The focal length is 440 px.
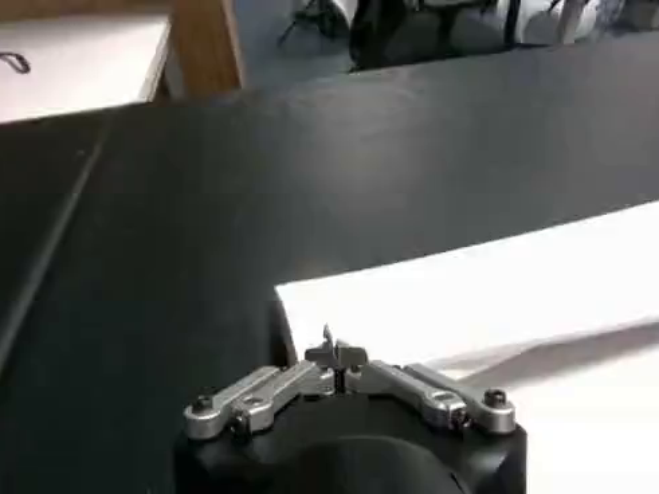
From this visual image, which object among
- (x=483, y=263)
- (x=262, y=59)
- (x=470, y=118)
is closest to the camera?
(x=483, y=263)

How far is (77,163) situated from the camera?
0.471 m

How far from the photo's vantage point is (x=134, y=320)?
0.305 m

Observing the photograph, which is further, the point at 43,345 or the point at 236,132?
the point at 236,132

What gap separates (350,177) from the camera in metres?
0.416

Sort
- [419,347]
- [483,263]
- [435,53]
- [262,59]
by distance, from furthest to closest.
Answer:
[262,59], [435,53], [483,263], [419,347]

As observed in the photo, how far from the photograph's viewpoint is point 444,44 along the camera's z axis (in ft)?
4.941

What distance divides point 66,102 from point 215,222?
0.422 meters

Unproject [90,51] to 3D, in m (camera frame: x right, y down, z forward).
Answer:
(-0.440, -0.360, 0.795)

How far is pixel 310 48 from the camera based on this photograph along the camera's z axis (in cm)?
316.5

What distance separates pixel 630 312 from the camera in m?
0.244

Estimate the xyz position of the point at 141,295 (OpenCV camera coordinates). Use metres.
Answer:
(-0.139, 0.036, 0.321)

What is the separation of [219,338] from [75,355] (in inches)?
3.78

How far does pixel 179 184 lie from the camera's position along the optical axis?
42.7cm

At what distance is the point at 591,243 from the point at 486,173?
0.128 metres

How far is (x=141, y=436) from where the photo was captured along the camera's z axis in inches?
9.59

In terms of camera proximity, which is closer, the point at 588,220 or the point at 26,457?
the point at 26,457

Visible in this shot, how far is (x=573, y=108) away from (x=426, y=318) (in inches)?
14.43

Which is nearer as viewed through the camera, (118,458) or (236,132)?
(118,458)

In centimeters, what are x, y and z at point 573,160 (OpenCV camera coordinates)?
(22.2, -7.9, 40.9)

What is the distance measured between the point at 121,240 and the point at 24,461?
7.16 inches

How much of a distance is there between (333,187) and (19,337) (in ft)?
0.890

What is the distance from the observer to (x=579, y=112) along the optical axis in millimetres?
471
